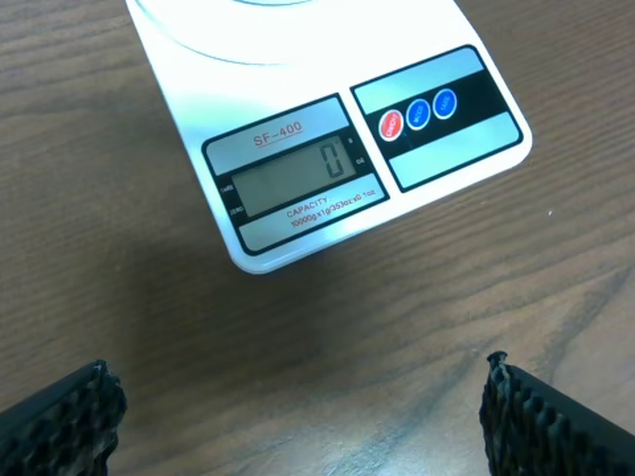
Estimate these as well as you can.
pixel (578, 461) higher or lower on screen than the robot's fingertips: lower
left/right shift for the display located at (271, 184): left by 1.3 centimeters
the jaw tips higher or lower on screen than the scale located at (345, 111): lower
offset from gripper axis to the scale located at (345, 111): right by 2.0 centimeters; up by 3.8 centimeters
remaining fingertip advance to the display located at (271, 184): 10.8 centimeters
